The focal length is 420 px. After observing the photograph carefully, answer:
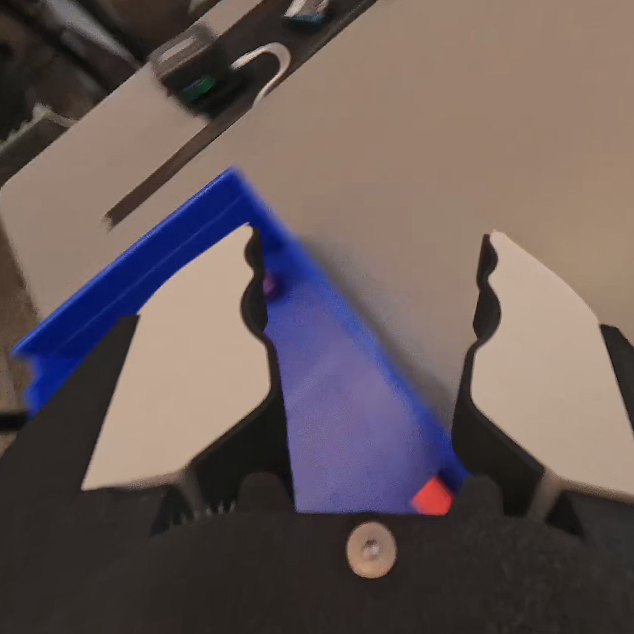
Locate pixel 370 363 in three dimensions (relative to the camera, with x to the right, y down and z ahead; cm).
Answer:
(4.7, 3.4, 33.9)

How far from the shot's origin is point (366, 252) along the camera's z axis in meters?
0.36

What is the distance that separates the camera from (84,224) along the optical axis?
0.50 m

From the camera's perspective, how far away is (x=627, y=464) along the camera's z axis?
0.06m

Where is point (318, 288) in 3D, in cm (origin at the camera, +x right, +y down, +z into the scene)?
(0.6, -2.8, 37.0)

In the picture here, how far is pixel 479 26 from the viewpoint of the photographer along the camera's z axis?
0.36 meters

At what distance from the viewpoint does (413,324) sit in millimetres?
334

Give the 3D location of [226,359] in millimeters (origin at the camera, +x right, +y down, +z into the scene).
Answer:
(-16, 7, 84)

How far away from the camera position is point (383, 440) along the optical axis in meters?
0.32

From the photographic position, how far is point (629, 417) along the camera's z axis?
66 mm

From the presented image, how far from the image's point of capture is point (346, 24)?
0.42 meters

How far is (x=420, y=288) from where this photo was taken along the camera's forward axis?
337 mm
